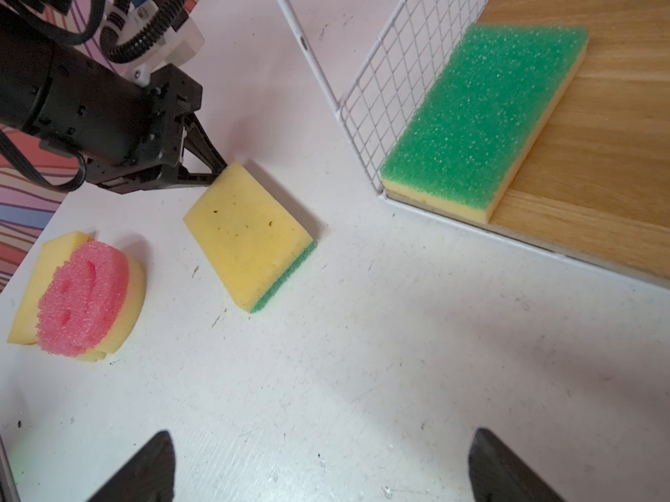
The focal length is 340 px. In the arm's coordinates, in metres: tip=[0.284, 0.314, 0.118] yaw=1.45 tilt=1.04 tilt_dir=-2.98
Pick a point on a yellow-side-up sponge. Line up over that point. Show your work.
Yellow-side-up sponge: at (249, 228)
Going straight down, the gripper lands at: (408, 456)
Error right in the picture: about -0.103 m
Error up in the picture: about 0.145 m
Picture right, in the arm's axes = (cos(yaw), sin(yaw)) = (cos(1.45), sin(1.45)) = (0.121, 0.993)
Picture up, in the arm's axes = (-sin(yaw), cos(yaw)) = (-0.993, 0.121)
Move = error right * picture right + error up * picture up = -0.103 * (0.121, 0.993) + 0.145 * (-0.993, 0.121) = (-0.156, -0.085) m
New position = tip + move = (0.284, 0.314) + (-0.156, -0.085) = (0.128, 0.229) m
Length of the move = sqrt((-0.156)^2 + (-0.085)^2) = 0.178 m
Lined up before moving (within 0.02 m)? 0.178 >= 0.02, so no
